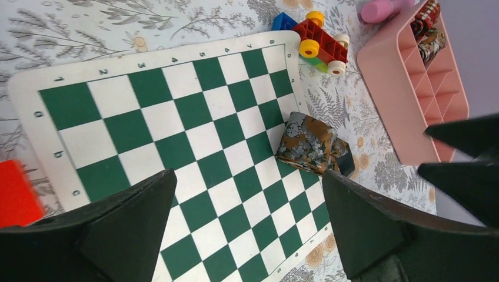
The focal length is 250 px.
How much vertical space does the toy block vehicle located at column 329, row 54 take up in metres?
0.050

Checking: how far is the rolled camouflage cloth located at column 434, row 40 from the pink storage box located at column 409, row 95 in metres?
0.171

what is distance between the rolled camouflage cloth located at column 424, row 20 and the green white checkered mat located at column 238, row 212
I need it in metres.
0.511

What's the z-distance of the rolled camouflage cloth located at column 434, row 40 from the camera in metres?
0.520

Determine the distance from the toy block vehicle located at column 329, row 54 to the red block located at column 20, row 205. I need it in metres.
0.396

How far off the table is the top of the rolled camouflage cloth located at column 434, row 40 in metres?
0.087

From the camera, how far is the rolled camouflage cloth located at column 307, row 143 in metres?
0.328

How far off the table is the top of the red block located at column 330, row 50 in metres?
0.045

